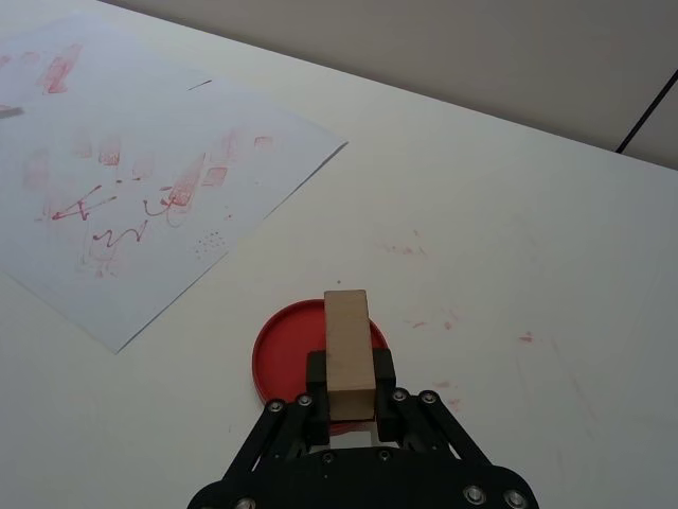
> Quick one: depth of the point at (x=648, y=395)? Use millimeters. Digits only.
217
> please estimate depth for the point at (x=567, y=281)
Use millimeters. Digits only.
260
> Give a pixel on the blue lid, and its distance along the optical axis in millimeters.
not visible
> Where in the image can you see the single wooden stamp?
(x=348, y=340)
